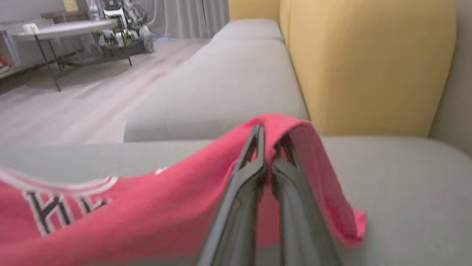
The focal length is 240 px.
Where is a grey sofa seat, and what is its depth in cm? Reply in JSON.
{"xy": [233, 83], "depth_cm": 84.7}
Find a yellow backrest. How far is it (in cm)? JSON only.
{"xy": [371, 34], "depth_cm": 52.3}
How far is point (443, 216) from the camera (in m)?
0.328
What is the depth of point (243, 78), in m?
0.890
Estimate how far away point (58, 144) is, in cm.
122.1
